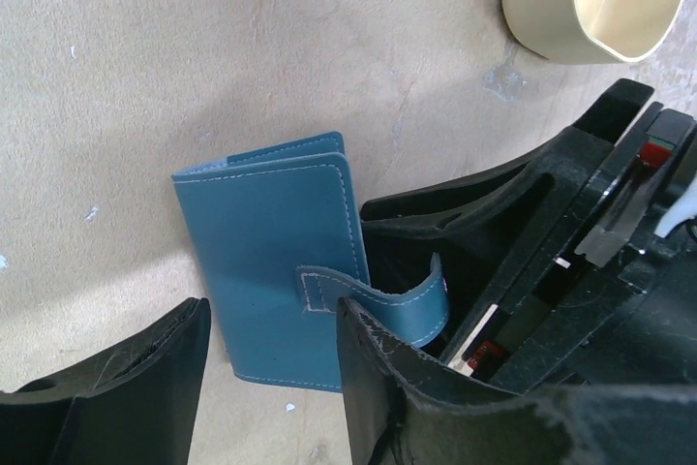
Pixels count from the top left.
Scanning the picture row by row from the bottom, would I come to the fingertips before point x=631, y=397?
no
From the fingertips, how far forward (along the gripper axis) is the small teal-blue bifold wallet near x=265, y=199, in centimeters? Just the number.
3
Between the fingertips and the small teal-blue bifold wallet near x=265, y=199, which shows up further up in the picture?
the small teal-blue bifold wallet near x=265, y=199
